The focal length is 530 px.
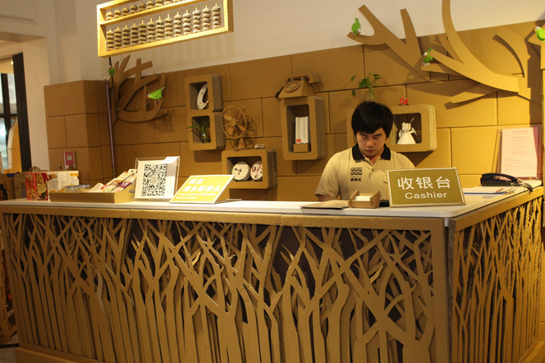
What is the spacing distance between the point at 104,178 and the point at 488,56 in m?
3.63

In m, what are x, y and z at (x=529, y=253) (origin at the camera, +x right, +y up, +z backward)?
(1.45, -0.41, -2.96)

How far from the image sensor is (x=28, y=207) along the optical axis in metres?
3.45

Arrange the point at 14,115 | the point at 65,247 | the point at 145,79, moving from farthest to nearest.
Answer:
the point at 14,115 → the point at 145,79 → the point at 65,247

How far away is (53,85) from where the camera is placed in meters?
5.24

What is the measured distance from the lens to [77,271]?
3.18 m

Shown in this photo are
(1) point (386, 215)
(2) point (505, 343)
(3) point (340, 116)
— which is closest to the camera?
(1) point (386, 215)

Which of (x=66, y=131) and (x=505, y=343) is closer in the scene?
(x=505, y=343)

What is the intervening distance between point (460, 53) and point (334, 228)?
6.09ft

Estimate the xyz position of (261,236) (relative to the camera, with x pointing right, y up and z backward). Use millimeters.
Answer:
(-50, -255, -2439)

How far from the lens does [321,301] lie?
229cm

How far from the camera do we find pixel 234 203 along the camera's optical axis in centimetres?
272

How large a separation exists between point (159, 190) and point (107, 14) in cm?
173

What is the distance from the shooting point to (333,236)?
2.22 metres

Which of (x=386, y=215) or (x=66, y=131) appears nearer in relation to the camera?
(x=386, y=215)

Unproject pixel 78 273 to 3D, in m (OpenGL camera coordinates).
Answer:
(-1.15, -0.55, -3.18)

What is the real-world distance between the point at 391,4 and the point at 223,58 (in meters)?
1.54

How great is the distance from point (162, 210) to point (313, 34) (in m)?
2.08

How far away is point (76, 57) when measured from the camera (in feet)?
17.2

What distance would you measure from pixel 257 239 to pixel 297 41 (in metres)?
2.26

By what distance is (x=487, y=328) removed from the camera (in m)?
2.42

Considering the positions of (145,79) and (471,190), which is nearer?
(471,190)

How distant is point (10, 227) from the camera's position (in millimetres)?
3600
